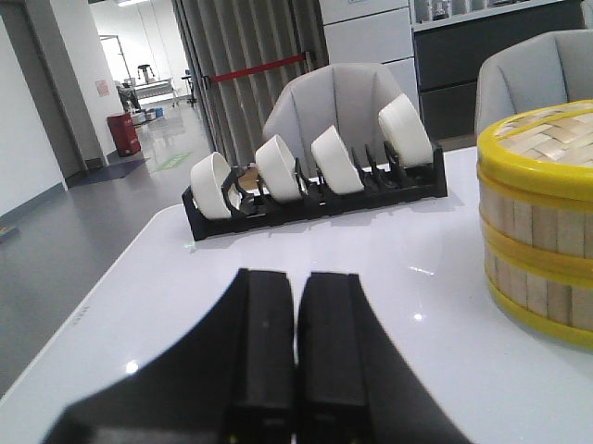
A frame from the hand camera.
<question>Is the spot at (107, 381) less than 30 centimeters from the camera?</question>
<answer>no</answer>
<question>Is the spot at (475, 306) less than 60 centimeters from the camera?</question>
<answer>yes</answer>
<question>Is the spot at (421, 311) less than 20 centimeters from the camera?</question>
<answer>no</answer>
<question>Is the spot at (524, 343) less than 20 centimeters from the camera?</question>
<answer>no</answer>
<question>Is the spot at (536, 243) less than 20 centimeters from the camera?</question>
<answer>no</answer>
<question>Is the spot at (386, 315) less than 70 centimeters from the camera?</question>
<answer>yes</answer>
